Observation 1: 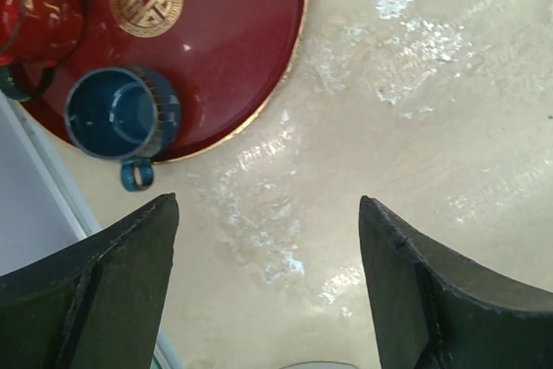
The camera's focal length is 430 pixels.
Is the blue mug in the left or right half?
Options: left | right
left

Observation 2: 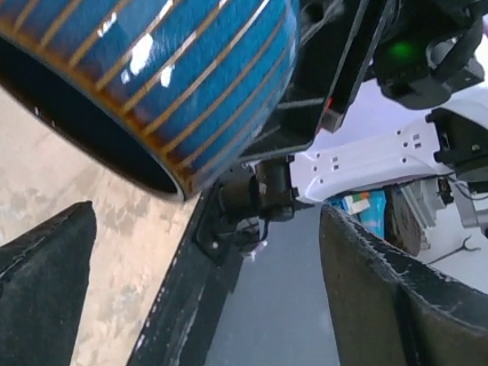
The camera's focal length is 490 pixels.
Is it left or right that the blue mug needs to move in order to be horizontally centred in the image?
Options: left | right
right

